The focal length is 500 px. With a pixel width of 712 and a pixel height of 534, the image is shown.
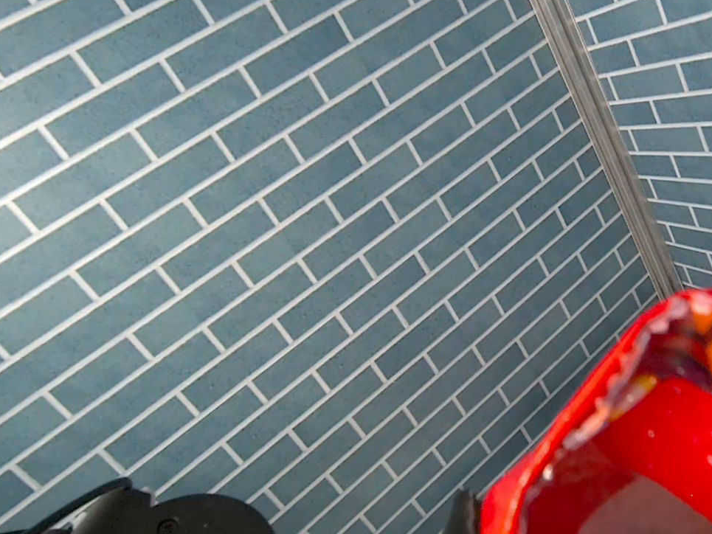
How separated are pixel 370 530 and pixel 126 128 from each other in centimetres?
58.3

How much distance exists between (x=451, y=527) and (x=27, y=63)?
61.3 cm

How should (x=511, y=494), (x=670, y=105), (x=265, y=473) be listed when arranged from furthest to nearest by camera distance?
(x=265, y=473)
(x=670, y=105)
(x=511, y=494)

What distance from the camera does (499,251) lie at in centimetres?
69.9

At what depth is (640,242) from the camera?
0.741 meters

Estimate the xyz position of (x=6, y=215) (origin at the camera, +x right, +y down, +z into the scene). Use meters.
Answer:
(-0.330, -0.052, 0.579)

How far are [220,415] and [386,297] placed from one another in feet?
0.781

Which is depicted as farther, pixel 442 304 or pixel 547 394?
pixel 547 394

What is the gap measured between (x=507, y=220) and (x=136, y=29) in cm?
49.0

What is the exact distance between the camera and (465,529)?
82 millimetres

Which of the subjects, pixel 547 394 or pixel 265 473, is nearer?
pixel 265 473

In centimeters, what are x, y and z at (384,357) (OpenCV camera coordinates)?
(4.8, 11.4, 70.1)

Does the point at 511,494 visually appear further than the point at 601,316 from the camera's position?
No

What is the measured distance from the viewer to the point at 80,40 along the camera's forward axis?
55.5 centimetres

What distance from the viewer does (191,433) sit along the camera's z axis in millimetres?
670

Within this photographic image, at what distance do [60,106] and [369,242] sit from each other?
0.343 metres

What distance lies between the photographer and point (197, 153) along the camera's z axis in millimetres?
597

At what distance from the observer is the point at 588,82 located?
65.7cm

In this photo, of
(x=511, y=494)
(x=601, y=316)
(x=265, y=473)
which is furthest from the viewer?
(x=601, y=316)

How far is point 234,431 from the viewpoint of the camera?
2.230 ft

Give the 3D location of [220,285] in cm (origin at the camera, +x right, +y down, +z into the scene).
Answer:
(-14.6, 1.7, 63.5)

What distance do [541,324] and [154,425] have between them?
20.77 inches

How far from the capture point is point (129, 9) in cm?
55.6
